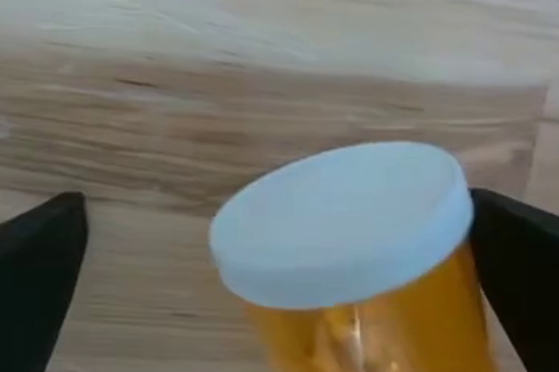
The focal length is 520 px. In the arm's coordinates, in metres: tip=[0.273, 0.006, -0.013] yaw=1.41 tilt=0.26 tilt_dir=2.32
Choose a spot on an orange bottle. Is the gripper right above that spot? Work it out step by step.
Orange bottle: at (363, 257)
Where the gripper would land: (271, 215)
Gap right in the image: about 0.010 m
Gap up in the image: about 0.000 m
Image right, in the arm's axes = (cos(yaw), sin(yaw)) = (cos(1.41), sin(1.41)) = (0.160, 0.987)
Image up, in the arm's axes = (-sin(yaw), cos(yaw)) = (-0.987, 0.160)
Move = gap right * image right + gap up * image up = 0.010 * (0.160, 0.987) + 0.000 * (-0.987, 0.160) = (0.002, 0.010) m
Goal = tip + move = (0.273, 0.006) + (0.002, 0.010) = (0.275, 0.016) m
Distance to move = sqrt(0.002^2 + 0.010^2) = 0.010 m
Lined up (within 0.02 m)? 0.010 < 0.02, so yes
